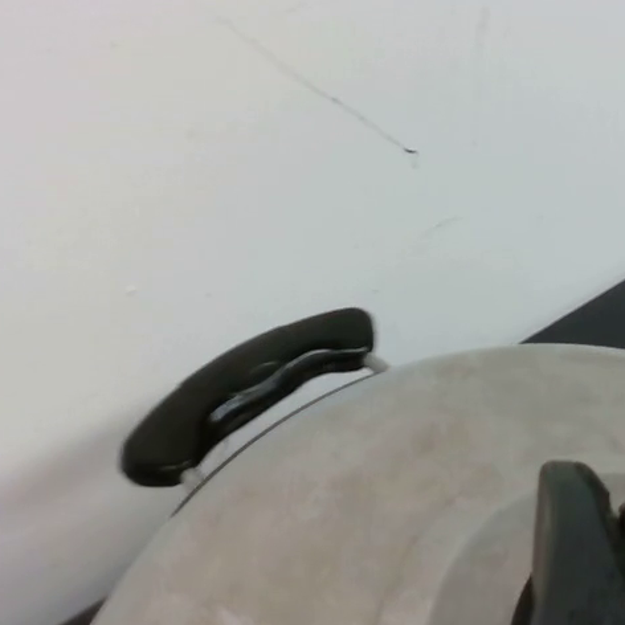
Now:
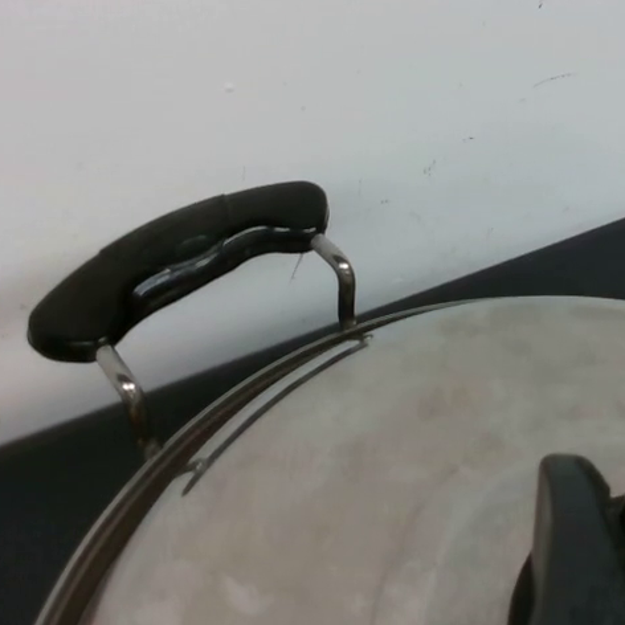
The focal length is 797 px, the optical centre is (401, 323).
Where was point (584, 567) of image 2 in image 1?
on the gripper
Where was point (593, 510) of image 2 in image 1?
on the gripper
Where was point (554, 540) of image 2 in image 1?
on the gripper
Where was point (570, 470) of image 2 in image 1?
on the gripper
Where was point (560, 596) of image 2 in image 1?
on the gripper
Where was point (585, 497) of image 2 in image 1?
on the gripper
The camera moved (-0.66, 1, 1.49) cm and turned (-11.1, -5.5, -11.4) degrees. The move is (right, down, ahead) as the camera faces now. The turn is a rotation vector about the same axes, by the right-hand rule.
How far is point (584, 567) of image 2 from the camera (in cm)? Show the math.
Match in image 1: it moves with the camera, so can't triangulate
Depth: about 8.2 cm
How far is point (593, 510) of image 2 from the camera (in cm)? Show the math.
Match in image 1: it moves with the camera, so can't triangulate
Depth: about 9.4 cm
